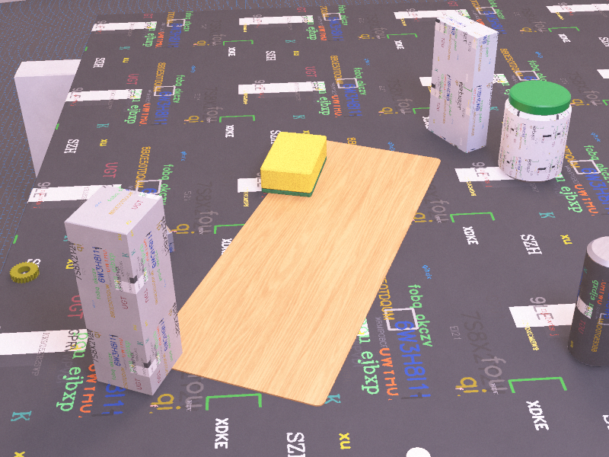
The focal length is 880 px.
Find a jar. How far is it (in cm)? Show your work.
Position in the image: (534, 131)
Endpoints: (526, 181), (542, 80)
Apparent size = sqrt((542 - 526)^2 + (181 - 80)^2) = 102 px
Physical size: about 13.8 cm
Depth = focal length * physical size / apparent size = 880 * 13.8 / 102 = 119.1 cm
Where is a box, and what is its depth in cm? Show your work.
Position in the image: (462, 81)
Endpoints: (457, 148), (467, 18)
Apparent size = sqrt((467 - 457)^2 + (148 - 18)^2) = 130 px
Physical size: about 18.7 cm
Depth = focal length * physical size / apparent size = 880 * 18.7 / 130 = 126.6 cm
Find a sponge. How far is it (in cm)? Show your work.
Position in the image: (294, 164)
Endpoints: (264, 161), (322, 167)
Apparent size = sqrt((322 - 264)^2 + (167 - 161)^2) = 58 px
Physical size: about 8.5 cm
Depth = focal length * physical size / apparent size = 880 * 8.5 / 58 = 129.0 cm
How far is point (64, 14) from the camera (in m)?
4.001
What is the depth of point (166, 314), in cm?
88.4
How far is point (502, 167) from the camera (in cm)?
123.0
